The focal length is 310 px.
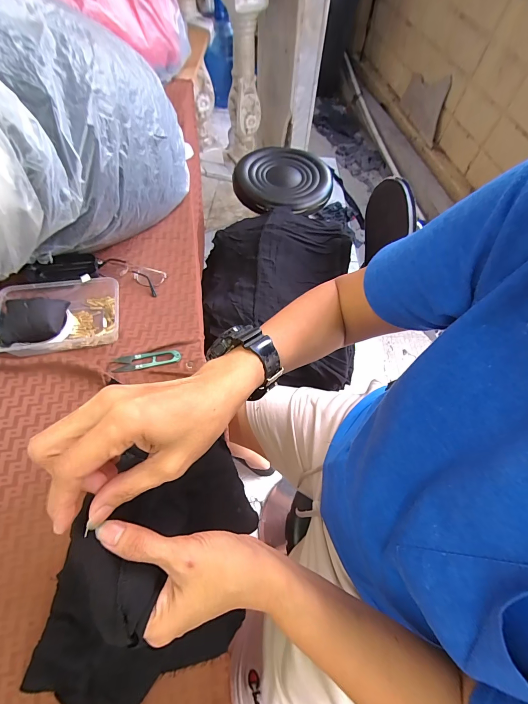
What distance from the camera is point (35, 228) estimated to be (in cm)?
43.8

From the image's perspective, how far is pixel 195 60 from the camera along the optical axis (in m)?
0.971

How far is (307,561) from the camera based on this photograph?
0.424 meters

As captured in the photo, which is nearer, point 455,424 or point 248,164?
point 455,424

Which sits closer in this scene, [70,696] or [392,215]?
[70,696]

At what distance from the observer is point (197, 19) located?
109.6 cm

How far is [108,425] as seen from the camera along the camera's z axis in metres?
0.180

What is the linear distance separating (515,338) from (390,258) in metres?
0.129

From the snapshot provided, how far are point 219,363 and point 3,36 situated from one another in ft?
1.489

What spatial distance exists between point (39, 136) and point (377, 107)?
233.3 cm

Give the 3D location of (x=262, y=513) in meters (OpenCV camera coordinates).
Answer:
(-0.005, 0.533, 0.959)

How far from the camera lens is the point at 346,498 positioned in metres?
0.368

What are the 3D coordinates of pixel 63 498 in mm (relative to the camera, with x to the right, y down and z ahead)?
(-118, 87, 176)

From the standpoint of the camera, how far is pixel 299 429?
0.534 metres

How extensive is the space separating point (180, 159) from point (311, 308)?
1.655ft

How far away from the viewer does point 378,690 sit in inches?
8.13

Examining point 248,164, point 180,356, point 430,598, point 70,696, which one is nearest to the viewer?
point 430,598

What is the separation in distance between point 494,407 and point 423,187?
75.72 inches

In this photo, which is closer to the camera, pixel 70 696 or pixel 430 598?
pixel 430 598

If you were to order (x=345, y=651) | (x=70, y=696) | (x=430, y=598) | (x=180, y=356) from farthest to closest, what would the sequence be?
(x=180, y=356), (x=70, y=696), (x=430, y=598), (x=345, y=651)

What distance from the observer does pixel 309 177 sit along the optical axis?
39.76 inches

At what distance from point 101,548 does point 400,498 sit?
0.272 meters

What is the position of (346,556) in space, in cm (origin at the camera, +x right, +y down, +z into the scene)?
(10.6, 26.7, 37.5)
